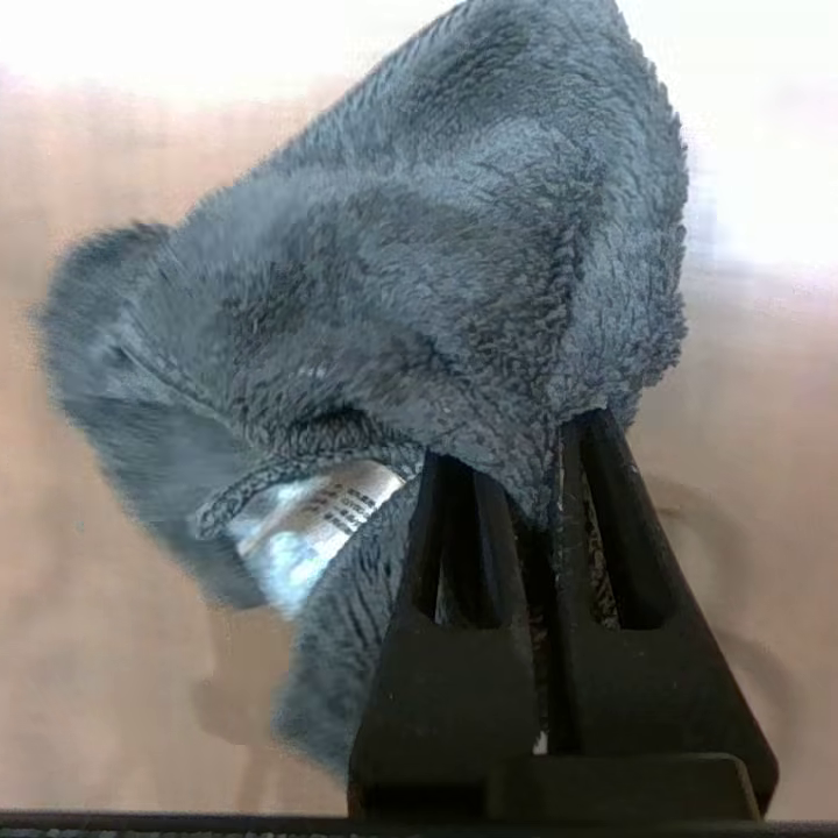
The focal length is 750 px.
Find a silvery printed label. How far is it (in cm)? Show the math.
Position in the image: (311, 525)
Edges: (275, 489), (343, 546)
Apparent span = sqrt((343 - 275)^2 + (546 - 489)^2) = 89 px
Actual span: about 1.5 cm
Depth = focal length * actual span / apparent span = 750 * 1.5 / 89 = 12.6 cm
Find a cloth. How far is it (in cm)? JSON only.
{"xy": [411, 290], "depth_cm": 11.1}
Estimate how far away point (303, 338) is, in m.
0.12
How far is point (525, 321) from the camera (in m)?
0.11
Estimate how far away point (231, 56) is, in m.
0.13
